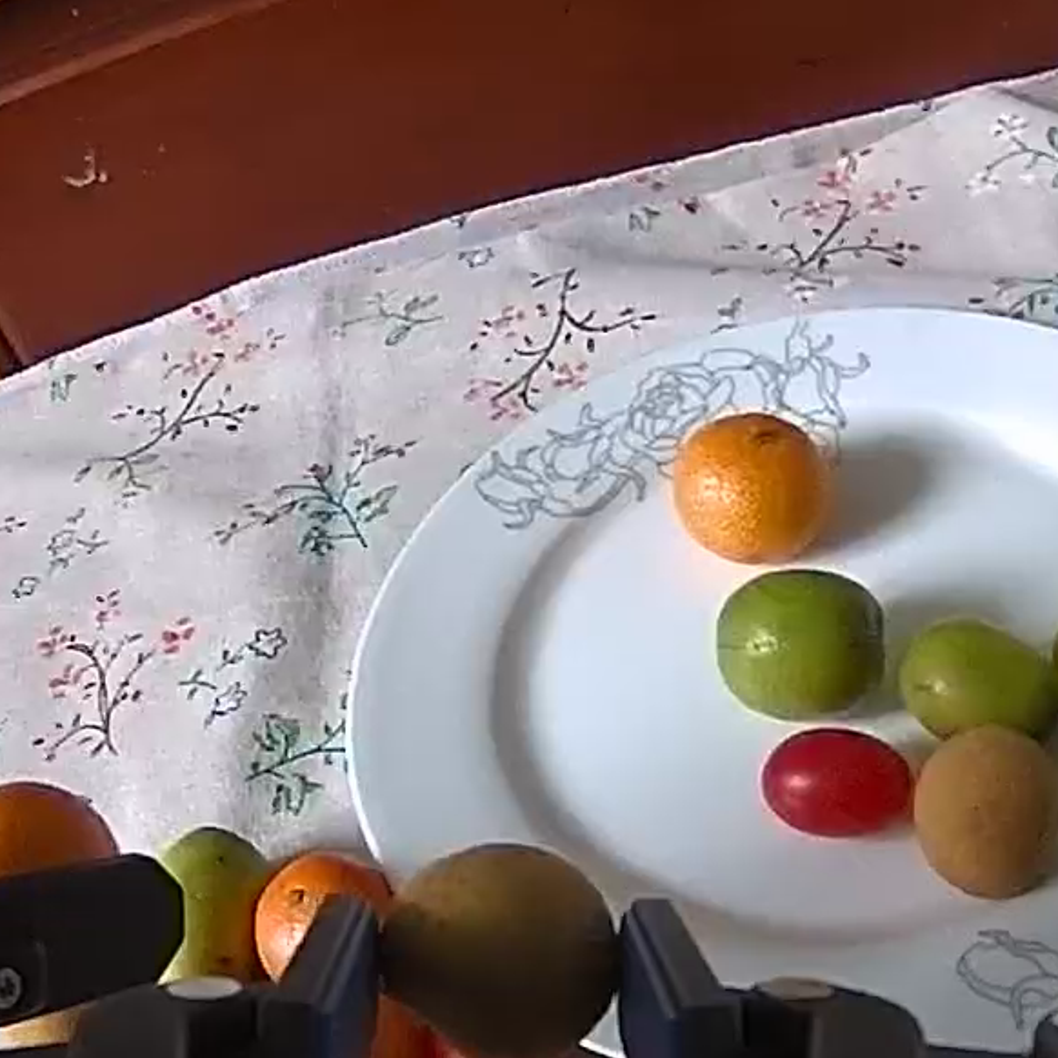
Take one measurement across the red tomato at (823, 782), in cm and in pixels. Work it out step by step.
Actual size ≈ 2.7 cm
Endpoints: (762, 782), (913, 782)
Size in pixels = 913 - 762 = 151 px
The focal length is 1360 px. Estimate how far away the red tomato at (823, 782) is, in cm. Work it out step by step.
Depth = focal length * actual size / size in pixels = 1360 * 2.7 / 151 = 24.3 cm
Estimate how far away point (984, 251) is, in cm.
34.6
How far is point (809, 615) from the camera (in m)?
0.243
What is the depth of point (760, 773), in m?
0.252
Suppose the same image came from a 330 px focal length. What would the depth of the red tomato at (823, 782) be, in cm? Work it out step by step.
Depth = focal length * actual size / size in pixels = 330 * 2.7 / 151 = 5.9 cm
